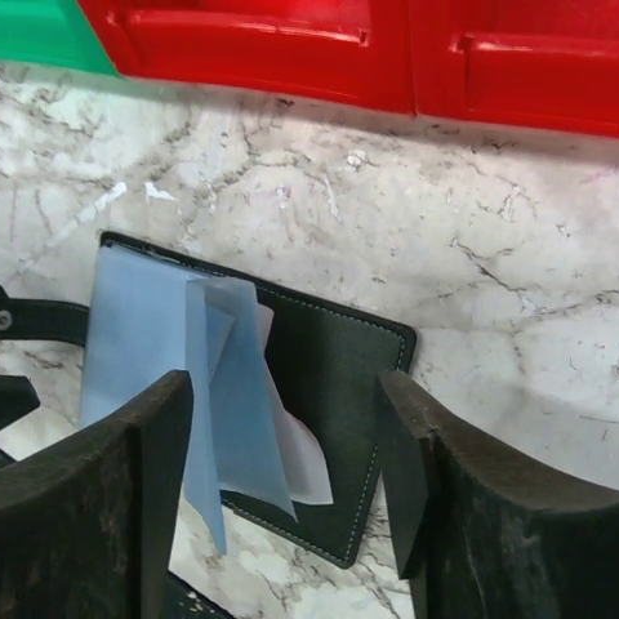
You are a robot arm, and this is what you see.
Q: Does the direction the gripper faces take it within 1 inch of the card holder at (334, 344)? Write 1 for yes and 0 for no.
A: 0
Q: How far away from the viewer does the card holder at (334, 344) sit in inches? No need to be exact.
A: 9 inches
